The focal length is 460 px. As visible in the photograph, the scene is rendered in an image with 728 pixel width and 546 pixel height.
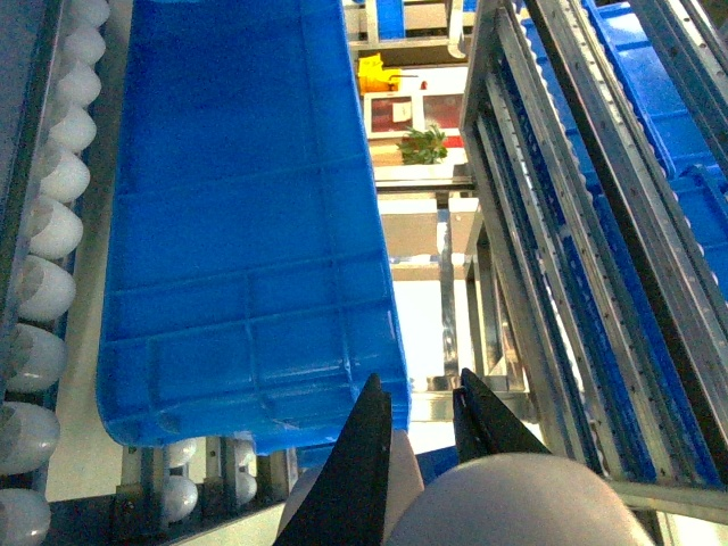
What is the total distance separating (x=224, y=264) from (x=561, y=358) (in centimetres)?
75.5

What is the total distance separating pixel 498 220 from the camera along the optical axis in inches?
40.57

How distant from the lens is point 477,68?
100.6 cm

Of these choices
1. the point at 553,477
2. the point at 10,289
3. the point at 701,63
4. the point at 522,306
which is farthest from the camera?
the point at 522,306

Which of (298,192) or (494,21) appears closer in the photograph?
(298,192)

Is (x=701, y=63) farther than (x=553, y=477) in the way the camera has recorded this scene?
Yes

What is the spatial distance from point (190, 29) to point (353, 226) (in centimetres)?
20.0

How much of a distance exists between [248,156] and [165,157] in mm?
51

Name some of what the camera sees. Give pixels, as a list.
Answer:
- pale handle [399, 479]

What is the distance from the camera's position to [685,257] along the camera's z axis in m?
0.52

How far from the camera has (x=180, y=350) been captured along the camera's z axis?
232mm

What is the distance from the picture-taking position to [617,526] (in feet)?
0.18

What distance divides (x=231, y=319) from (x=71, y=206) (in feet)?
0.41

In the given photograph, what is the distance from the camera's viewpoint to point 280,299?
0.24 meters

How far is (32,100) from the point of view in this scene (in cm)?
24.7

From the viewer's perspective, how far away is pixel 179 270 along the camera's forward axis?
24.7 cm

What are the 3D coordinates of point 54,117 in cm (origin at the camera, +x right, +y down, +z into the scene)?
(-18.2, -9.6, 25.8)

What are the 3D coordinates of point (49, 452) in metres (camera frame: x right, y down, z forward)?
(-0.149, 0.076, 0.209)
